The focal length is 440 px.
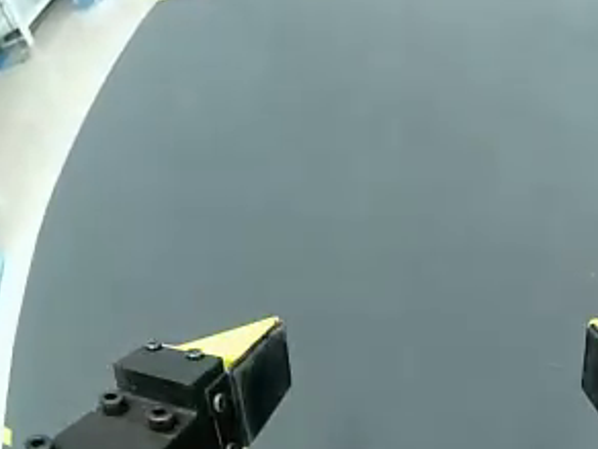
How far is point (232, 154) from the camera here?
35.8cm

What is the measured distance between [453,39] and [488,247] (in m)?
0.22

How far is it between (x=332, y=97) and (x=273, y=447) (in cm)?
27.6

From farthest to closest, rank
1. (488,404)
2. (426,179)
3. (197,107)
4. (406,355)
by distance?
(197,107), (426,179), (406,355), (488,404)

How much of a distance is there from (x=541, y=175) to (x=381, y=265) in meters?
0.13

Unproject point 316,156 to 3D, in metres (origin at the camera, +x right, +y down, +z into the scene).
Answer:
(0.013, -0.052, 0.333)

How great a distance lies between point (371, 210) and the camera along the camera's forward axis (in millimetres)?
297

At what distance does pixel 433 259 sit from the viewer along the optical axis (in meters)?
0.27

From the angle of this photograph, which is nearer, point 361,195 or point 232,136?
point 361,195

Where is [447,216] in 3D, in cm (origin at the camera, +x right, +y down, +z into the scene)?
(9.9, -0.5, 27.8)

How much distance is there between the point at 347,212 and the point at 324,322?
80 mm

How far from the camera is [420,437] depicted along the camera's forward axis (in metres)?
0.22

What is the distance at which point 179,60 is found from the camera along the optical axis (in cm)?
45.8

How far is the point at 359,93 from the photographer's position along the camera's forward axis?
0.36 metres

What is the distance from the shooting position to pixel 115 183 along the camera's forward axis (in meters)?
0.38

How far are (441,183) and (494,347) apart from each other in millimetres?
122

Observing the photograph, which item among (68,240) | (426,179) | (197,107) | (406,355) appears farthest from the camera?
(197,107)

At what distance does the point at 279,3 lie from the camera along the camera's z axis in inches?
18.57

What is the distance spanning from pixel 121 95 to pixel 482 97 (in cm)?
38.4

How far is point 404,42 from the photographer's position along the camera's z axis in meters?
0.38

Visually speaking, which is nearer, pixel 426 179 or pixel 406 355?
pixel 406 355

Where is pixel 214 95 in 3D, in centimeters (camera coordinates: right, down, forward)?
(-8.7, -12.0, 40.6)

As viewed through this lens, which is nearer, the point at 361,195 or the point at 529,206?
the point at 529,206
